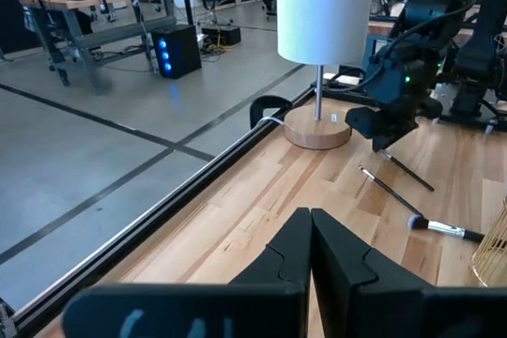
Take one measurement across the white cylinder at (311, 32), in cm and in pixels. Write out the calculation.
True size ≈ 14.6 cm
Opposite edges: (278, 32), (366, 32)
Apparent size = 366 − 278 = 88 px
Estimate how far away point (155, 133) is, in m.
2.406
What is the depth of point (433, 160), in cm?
56.6
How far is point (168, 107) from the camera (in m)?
2.798
